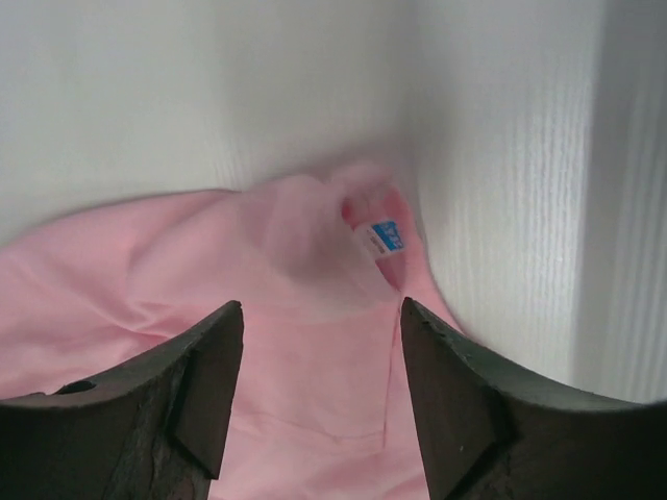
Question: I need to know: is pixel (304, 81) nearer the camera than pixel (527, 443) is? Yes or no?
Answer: no

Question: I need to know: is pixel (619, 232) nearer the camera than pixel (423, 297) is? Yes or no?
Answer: yes

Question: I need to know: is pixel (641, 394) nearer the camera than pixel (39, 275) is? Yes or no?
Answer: yes

